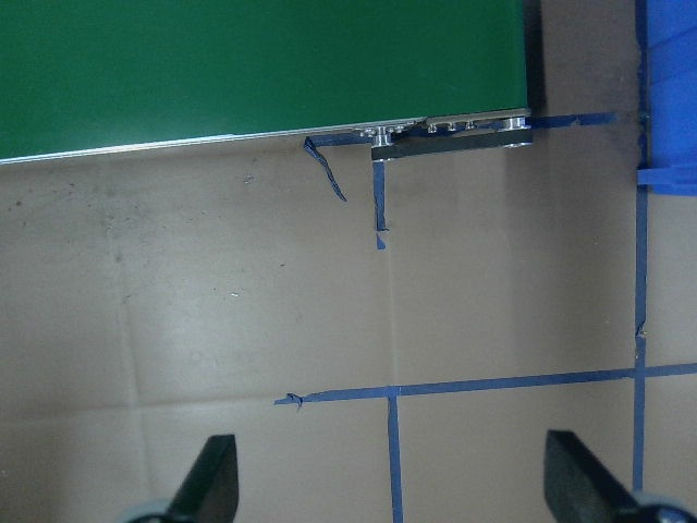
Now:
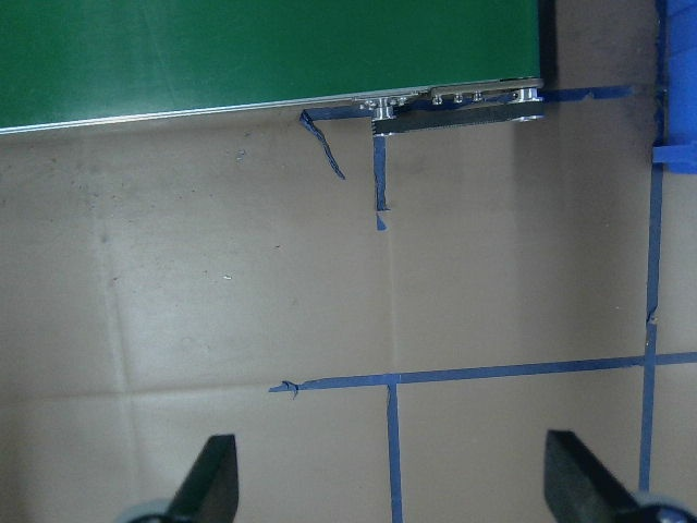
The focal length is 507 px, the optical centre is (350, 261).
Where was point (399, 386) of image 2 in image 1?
[399, 398]
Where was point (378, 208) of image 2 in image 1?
[378, 228]
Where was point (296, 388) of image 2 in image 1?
[300, 400]
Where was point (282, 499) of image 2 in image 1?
[287, 509]
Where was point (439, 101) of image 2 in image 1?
[434, 130]
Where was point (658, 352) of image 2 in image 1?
[647, 364]
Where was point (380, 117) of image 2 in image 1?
[379, 143]
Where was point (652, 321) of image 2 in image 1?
[641, 335]
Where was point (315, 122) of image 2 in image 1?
[318, 148]
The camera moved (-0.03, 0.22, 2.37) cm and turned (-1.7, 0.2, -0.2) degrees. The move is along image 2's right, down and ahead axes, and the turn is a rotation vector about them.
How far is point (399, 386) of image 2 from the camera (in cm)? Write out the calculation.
In image 1: (399, 398)
Lens distortion: small
Corrected for the turn = (399, 398) rotated by (1.7, -0.2, 0.2) degrees = (396, 382)
Disparity in y = 382 − 386 = -4 px, too small to triangulate
Depth by eye ≈ 46.9 cm
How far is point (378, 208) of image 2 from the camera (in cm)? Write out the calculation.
In image 1: (378, 228)
Lens distortion: small
Corrected for the turn = (378, 228) rotated by (1.7, -0.2, 0.2) degrees = (376, 213)
Disparity in y = 213 − 208 = 5 px, too small to triangulate
Depth by eye ≈ 44.0 cm
